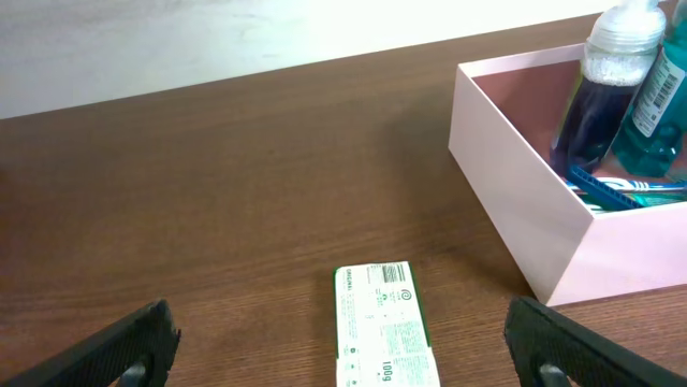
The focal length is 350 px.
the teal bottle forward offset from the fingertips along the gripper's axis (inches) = 8.1
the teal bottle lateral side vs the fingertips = right
